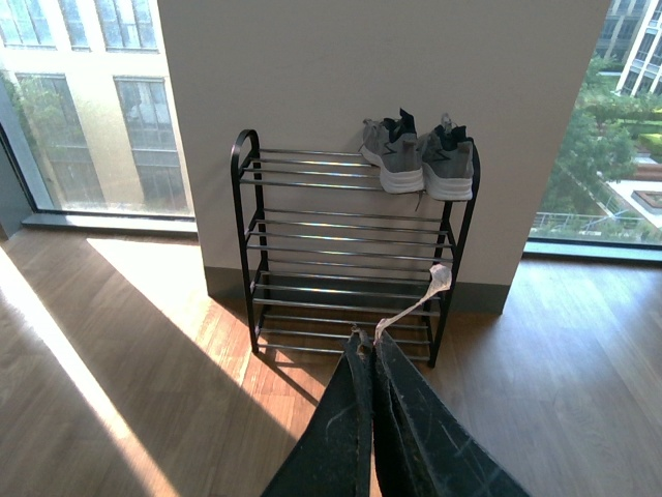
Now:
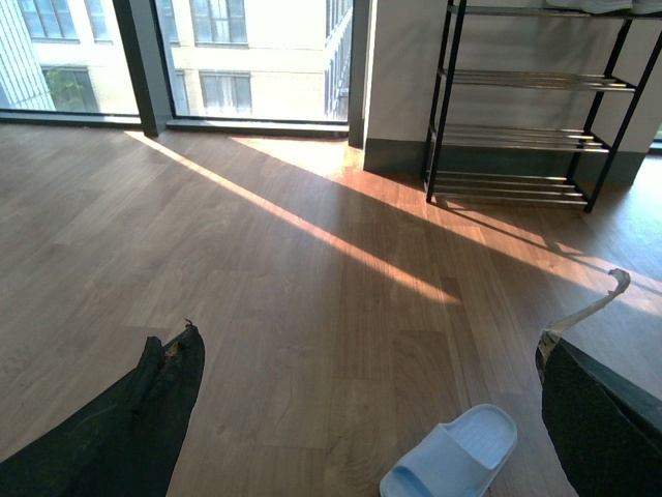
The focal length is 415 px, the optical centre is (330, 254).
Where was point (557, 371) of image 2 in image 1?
on the gripper
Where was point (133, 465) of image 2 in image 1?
on the gripper
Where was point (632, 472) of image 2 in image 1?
on the gripper
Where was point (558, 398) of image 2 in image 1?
on the gripper
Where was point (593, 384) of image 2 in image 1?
on the gripper
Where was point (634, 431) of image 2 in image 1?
on the gripper
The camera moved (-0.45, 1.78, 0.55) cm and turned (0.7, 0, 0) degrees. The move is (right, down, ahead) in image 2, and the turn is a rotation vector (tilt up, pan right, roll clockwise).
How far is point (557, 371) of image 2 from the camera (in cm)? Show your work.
Same point in image 1: it moves with the camera, so can't triangulate
Depth by eye: about 9.0 cm
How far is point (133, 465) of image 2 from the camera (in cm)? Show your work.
Same point in image 1: it moves with the camera, so can't triangulate
Depth by eye: about 7.2 cm
